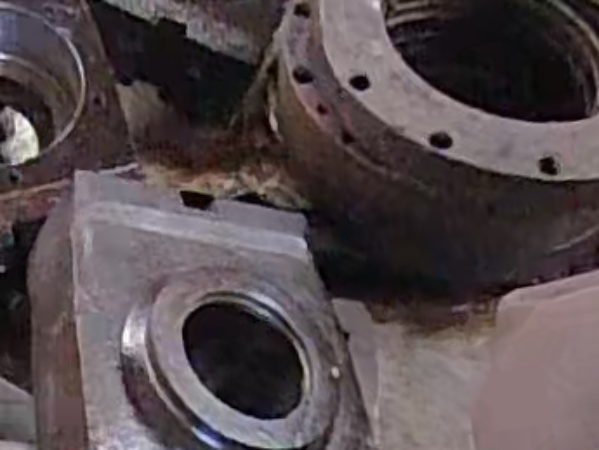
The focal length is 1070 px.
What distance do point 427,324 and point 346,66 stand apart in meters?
0.211

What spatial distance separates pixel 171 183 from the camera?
794 mm

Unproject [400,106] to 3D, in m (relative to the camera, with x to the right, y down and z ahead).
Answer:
(0.059, -0.069, 0.634)

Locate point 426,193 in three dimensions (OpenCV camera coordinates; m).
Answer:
(0.076, -0.019, 0.653)

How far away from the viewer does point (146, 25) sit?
2.595ft

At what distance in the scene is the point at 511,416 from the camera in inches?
16.01

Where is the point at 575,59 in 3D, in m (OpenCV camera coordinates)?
(0.200, -0.120, 0.793)

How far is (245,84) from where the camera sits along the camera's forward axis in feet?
2.714

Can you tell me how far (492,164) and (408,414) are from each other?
0.618ft

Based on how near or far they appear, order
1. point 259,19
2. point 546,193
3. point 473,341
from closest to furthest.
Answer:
point 546,193, point 473,341, point 259,19

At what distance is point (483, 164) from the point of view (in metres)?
0.624

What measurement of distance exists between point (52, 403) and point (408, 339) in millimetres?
326

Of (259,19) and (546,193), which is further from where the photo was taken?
(259,19)

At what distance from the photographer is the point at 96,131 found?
2.054ft

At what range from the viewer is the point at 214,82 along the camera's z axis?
0.824 metres

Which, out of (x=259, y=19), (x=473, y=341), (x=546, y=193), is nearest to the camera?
(x=546, y=193)

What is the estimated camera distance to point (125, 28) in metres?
0.790

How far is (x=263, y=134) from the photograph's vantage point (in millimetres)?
873

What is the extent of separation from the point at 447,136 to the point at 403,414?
0.654 feet

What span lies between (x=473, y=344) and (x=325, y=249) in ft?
0.401

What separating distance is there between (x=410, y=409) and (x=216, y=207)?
0.708ft
